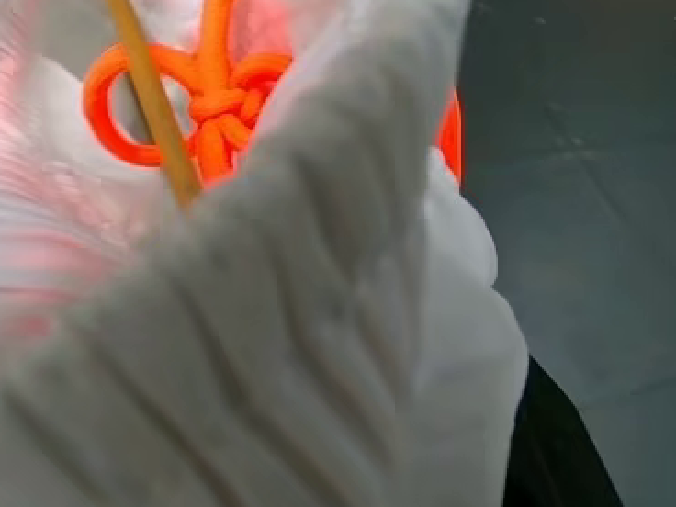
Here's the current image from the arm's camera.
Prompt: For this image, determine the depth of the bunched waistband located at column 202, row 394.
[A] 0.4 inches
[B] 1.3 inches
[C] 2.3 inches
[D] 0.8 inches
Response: C

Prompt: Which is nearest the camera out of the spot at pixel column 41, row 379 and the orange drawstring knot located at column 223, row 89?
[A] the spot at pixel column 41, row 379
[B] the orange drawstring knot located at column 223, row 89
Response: A

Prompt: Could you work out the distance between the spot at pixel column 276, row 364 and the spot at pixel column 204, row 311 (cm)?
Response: 0.8 centimeters

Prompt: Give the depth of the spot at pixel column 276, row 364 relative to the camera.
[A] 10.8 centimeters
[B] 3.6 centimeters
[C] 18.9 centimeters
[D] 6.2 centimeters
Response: D

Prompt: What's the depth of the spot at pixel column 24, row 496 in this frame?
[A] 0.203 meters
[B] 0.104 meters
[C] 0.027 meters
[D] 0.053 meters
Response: D

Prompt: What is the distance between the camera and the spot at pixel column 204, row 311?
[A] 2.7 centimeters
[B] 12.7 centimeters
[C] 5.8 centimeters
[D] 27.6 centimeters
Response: C

